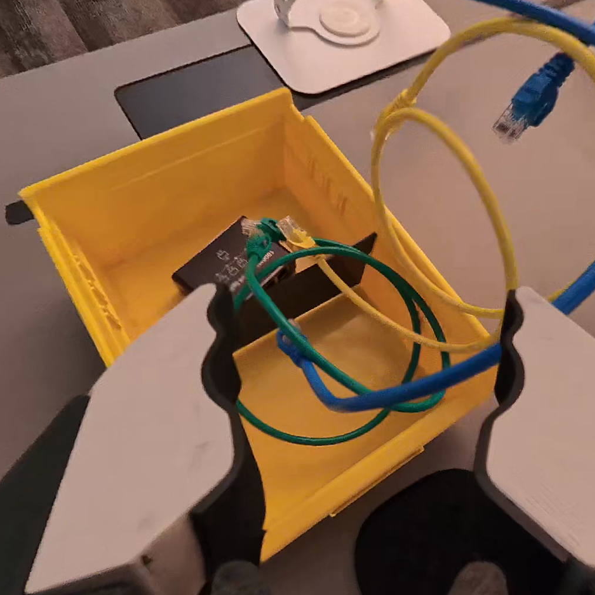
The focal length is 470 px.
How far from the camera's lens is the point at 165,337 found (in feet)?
0.36

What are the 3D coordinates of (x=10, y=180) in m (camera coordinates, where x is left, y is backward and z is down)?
(0.259, -0.500, -0.107)

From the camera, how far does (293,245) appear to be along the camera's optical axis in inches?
14.72

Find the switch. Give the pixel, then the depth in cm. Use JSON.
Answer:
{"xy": [228, 261], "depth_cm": 41.6}

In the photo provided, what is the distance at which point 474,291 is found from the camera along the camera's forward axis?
0.42 meters

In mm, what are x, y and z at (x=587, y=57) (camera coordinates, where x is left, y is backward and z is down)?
(-91, -137, -74)

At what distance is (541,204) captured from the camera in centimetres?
46.6

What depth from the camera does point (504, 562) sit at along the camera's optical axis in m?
0.07

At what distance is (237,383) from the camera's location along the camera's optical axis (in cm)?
11.7

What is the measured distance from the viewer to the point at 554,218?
0.46 m

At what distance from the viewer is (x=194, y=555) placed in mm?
68

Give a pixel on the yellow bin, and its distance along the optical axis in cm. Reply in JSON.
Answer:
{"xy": [173, 194], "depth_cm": 42.5}

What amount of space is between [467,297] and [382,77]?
0.29 metres
